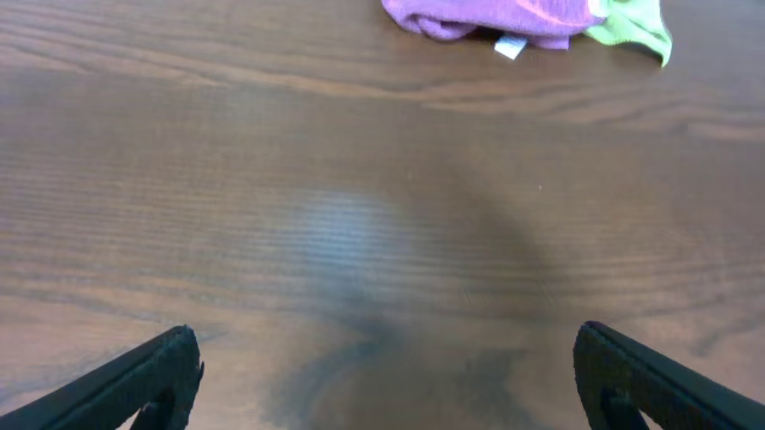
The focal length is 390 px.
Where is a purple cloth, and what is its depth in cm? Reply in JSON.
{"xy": [548, 19], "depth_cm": 31.8}
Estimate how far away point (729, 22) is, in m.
0.43
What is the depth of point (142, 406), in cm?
7.6
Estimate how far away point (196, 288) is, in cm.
20.3
